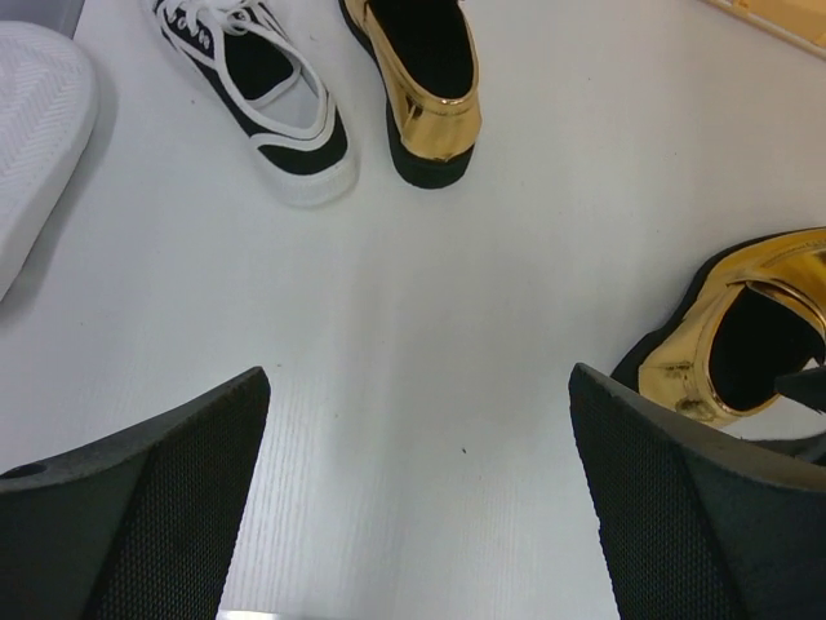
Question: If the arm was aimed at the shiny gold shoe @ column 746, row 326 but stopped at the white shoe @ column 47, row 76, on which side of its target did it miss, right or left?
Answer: left

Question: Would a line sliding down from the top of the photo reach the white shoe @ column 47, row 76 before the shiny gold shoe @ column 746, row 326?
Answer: yes

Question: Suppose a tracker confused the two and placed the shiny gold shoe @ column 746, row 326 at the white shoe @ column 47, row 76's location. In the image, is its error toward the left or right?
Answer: left

